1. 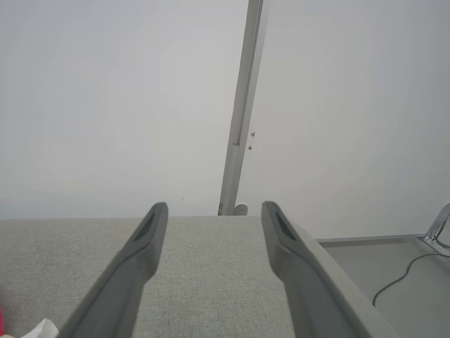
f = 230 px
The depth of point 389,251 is 39.1 in.
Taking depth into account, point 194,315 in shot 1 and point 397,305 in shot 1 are 32.2 in apart.
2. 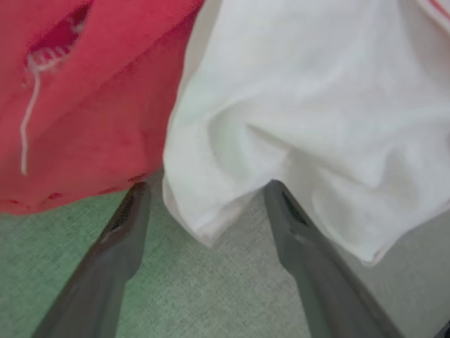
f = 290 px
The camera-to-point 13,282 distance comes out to 4.5 in.
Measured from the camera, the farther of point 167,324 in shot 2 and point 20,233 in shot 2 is point 167,324 in shot 2.
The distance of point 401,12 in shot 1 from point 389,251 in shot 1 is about 34.4 in.
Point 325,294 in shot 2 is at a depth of 2.7 in.
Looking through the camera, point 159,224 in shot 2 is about 5.0 in away.
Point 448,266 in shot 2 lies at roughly 7.5 in from the camera.
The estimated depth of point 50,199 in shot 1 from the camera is 19.4 in.
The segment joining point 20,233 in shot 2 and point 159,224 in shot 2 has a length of 2.2 in.
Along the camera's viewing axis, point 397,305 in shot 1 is 29.6 in out.
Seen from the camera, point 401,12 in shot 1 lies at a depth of 23.5 in.
